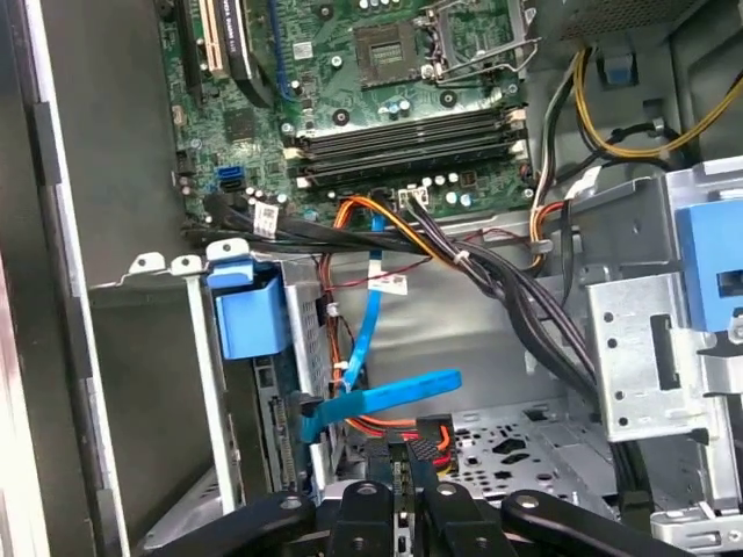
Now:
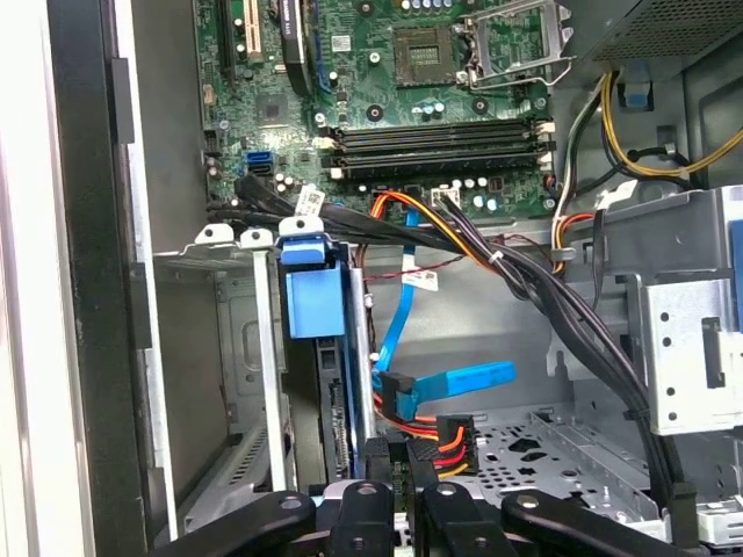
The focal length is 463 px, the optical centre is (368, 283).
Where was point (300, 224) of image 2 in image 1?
[226, 248]
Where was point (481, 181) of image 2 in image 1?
[452, 177]
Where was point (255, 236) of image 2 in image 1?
[185, 262]
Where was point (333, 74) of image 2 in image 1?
[295, 83]
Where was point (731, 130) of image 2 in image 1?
[721, 98]
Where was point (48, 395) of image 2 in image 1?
hidden
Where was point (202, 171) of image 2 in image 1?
[176, 191]
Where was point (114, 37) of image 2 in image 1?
[35, 85]
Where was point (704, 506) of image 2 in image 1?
[662, 515]
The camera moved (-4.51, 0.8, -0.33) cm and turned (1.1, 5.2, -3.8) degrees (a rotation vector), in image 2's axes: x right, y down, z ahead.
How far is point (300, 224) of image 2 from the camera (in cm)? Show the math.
In image 1: (226, 248)
Lens distortion: small
Corrected for the turn = (226, 248) rotated by (-1.1, -5.2, 3.8) degrees = (181, 245)
Parallax in x = 181 - 300 = -119 px
Pixels from centre = 181 - 368 = -187 px
Depth = (focal length * move right - pixels from centre * move ahead) / parallax = (463 * (-4.51) - (-187) * (-0.33)) / (-119) = (-2088.13 - 61.71) / (-119) = -2149.84 / (-119) = 18.1 cm
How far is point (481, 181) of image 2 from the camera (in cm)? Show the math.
In image 1: (452, 177)
Lens distortion: small
Corrected for the turn = (452, 177) rotated by (-1.1, -5.2, 3.8) degrees = (415, 192)
Parallax in x = 415 - 481 = -66 px
Pixels from centre = 415 - 368 = 47 px
Depth = (focal length * move right - pixels from centre * move ahead) / parallax = (463 * (-4.51) - 47 * (-0.33)) / (-66) = (-2088.13 - (-15.51)) / (-66) = -2072.62 / (-66) = 31.4 cm
